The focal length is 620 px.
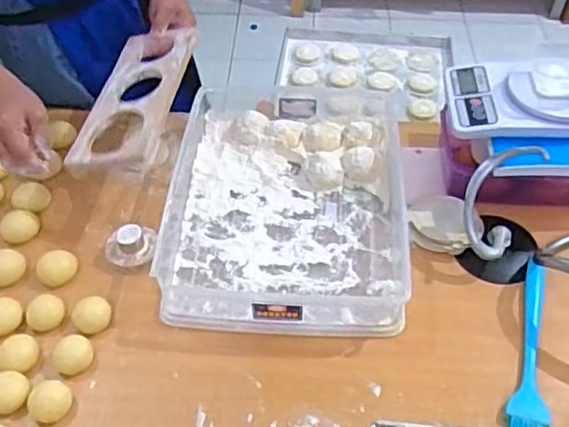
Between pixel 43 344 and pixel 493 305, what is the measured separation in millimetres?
504

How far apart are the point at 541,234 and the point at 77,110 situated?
2.182 ft

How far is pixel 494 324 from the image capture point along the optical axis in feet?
2.266

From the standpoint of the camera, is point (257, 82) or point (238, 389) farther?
point (257, 82)

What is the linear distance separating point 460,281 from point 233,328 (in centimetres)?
27.3

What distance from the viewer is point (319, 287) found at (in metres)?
0.719

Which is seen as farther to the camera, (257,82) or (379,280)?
(257,82)

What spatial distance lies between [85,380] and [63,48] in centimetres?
48.5

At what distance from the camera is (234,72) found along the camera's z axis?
2144 mm

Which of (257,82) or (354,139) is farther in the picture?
(257,82)

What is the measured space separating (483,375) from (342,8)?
1.942m

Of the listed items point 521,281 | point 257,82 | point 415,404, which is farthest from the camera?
point 257,82

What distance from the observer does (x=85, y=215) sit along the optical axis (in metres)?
0.805

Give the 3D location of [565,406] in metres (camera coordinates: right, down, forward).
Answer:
(0.287, 0.196, 0.630)

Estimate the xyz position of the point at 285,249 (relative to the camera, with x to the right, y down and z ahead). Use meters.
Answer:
(0.002, 0.044, 0.755)

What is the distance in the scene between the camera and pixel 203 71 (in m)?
2.104

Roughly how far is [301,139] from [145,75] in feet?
0.742

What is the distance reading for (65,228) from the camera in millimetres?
788

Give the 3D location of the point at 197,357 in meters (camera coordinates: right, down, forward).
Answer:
(-0.094, 0.155, 0.669)

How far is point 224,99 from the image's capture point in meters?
2.068

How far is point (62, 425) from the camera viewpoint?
2.027 feet

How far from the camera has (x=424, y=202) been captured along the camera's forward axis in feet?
2.623

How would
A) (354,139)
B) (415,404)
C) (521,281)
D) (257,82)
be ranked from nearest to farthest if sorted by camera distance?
(415,404)
(521,281)
(354,139)
(257,82)
